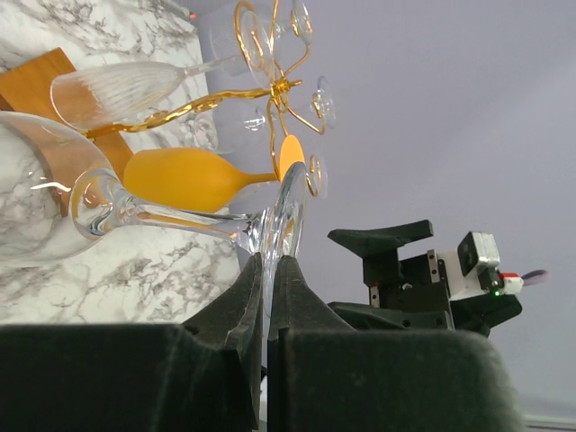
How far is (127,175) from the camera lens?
349 mm

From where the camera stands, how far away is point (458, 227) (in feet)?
2.420

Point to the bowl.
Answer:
[45, 193]

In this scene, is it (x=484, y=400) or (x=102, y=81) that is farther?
(x=102, y=81)

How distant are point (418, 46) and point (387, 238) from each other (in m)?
0.488

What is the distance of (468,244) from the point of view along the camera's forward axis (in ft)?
1.274

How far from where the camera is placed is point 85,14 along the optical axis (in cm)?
54.3

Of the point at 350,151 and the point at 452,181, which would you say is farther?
the point at 350,151

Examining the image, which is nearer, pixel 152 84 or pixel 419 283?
pixel 152 84

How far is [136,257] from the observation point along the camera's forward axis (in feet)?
1.918

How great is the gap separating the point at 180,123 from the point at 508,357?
2.810ft

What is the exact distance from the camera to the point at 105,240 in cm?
53.3

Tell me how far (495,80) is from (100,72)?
2.230 feet

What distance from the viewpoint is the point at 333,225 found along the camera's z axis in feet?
2.742

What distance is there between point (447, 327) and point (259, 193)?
1.958 feet

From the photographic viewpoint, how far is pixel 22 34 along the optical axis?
0.449 metres

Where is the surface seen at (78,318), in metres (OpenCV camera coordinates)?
(-0.288, 0.133, 0.475)

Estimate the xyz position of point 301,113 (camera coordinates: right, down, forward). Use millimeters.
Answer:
(25, -248, 821)
